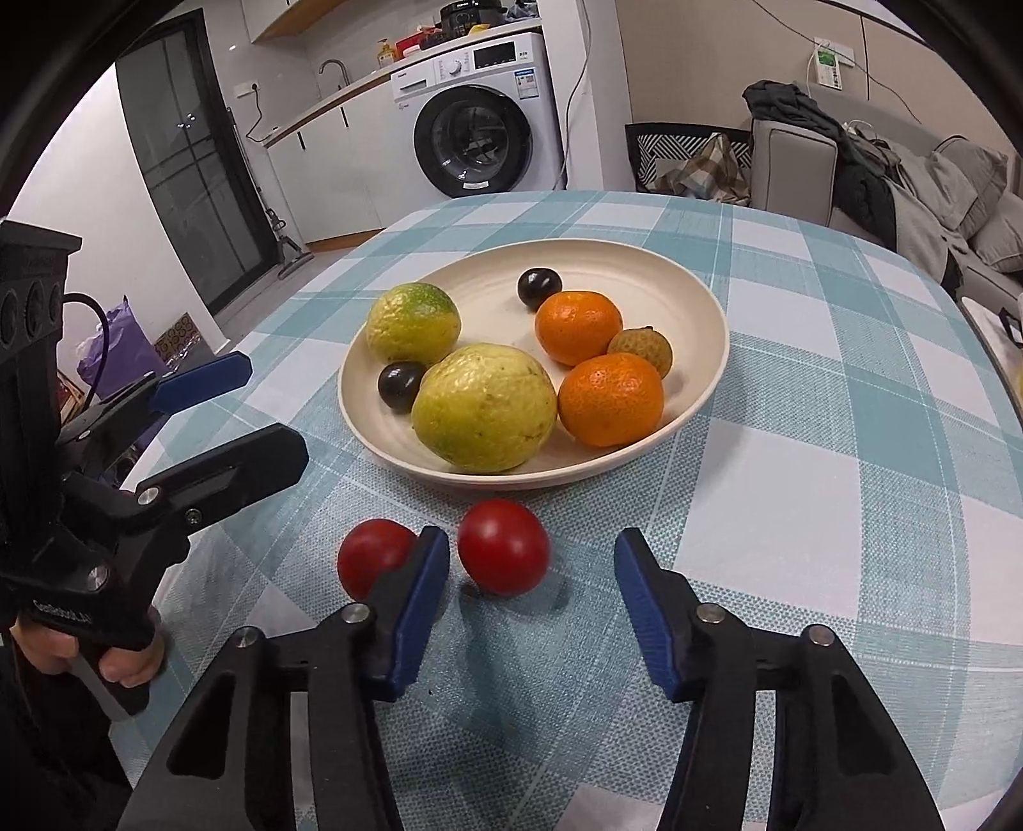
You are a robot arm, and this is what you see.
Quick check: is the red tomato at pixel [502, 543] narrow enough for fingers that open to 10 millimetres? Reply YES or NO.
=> NO
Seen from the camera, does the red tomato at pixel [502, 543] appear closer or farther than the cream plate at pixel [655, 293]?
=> closer
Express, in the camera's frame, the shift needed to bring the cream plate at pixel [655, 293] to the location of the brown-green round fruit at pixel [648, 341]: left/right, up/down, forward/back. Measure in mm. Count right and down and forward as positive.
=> -25, 47, -57
